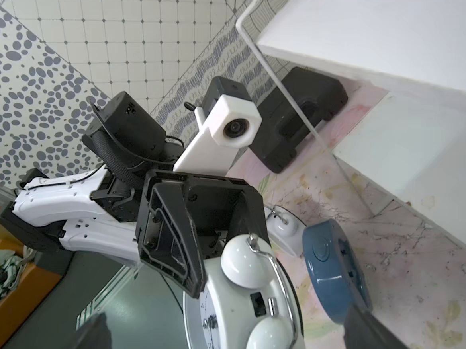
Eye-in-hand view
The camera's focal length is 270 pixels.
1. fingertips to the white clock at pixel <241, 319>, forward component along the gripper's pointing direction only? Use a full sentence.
Measured along the approach axis, the fingertips are short of the white clock at pixel <241, 319> by 3.5 cm.
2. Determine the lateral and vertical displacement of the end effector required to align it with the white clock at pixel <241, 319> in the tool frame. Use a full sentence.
It's 0.8 cm to the right and 4.5 cm down in the gripper's frame.
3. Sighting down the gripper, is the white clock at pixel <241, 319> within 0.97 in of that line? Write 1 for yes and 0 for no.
0
